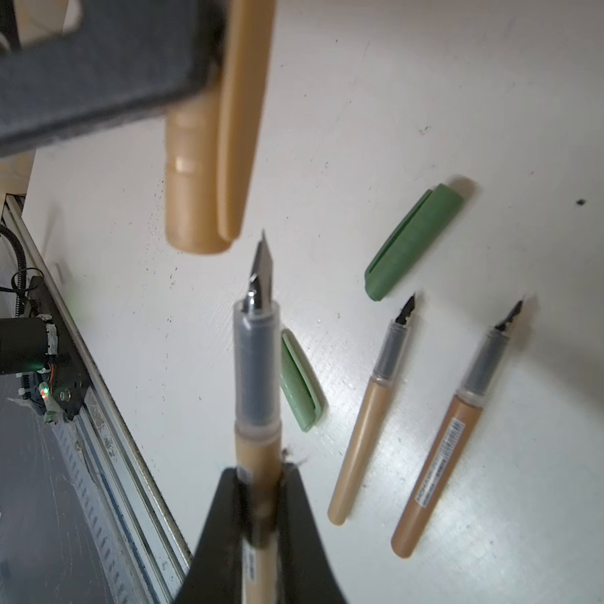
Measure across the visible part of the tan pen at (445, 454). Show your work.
Actual size: about 11.6 cm
Edge pixels: (400, 556), (506, 317)
Apparent size = sqrt((506 - 400)^2 + (556 - 317)^2) = 261 px
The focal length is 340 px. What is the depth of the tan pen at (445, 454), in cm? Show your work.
Distance = focal length * actual size / apparent size = 340 * 11.6 / 261 = 15.1 cm
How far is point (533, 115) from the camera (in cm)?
14.0
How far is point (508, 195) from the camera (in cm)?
14.5
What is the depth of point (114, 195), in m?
0.359
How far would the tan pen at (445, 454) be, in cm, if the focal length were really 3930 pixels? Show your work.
Distance = focal length * actual size / apparent size = 3930 * 11.6 / 261 = 174.7 cm
